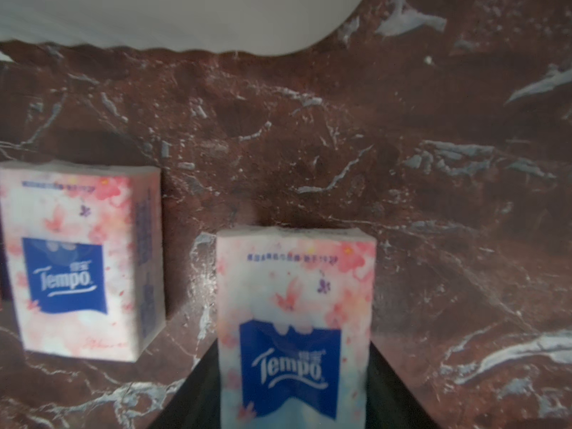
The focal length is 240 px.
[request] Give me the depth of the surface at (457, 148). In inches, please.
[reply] 3.9 inches
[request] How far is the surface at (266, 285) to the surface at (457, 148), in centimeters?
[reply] 9.4 centimeters
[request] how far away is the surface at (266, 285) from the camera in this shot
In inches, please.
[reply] 3.0 inches
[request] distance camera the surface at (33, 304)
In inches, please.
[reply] 4.0 inches
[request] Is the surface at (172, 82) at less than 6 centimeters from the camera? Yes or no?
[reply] no
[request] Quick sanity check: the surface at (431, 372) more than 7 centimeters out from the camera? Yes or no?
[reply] yes
